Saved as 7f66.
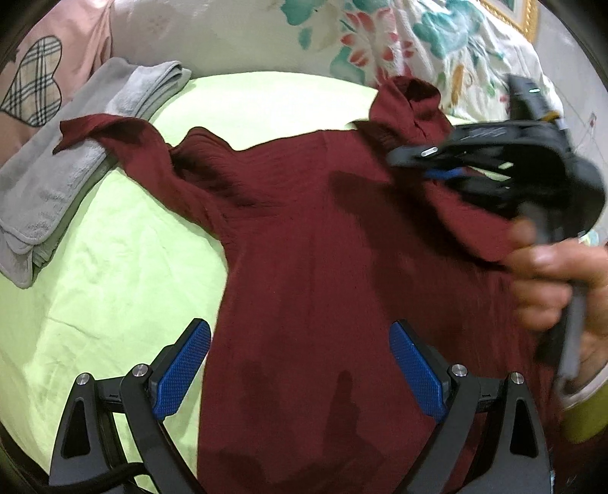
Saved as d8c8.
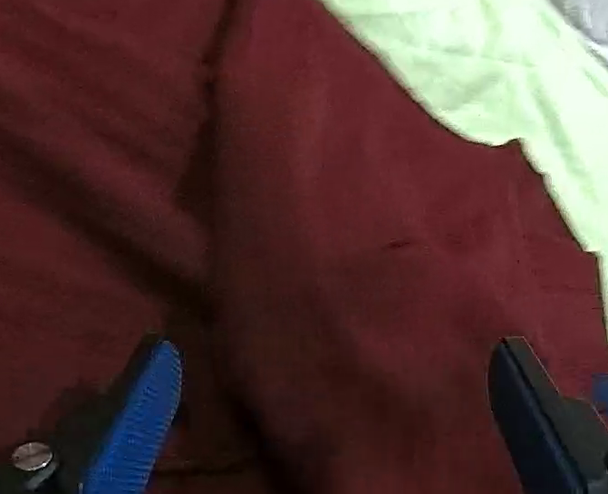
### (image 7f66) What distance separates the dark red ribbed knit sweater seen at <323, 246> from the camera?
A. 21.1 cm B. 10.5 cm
A. 21.1 cm

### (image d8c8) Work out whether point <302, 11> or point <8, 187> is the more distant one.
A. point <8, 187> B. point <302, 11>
B. point <302, 11>

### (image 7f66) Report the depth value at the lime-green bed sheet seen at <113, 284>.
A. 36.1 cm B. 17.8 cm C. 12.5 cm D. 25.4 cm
B. 17.8 cm

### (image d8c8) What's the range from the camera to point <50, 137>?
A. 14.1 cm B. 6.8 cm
A. 14.1 cm

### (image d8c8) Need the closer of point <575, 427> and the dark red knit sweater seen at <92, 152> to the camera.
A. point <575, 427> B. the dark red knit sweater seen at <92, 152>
A. point <575, 427>

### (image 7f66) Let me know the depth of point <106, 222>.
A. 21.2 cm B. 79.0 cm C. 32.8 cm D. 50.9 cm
A. 21.2 cm

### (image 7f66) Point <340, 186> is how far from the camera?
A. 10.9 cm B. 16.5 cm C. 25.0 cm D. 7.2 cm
C. 25.0 cm

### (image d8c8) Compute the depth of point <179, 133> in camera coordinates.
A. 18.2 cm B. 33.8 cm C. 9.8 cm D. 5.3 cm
A. 18.2 cm

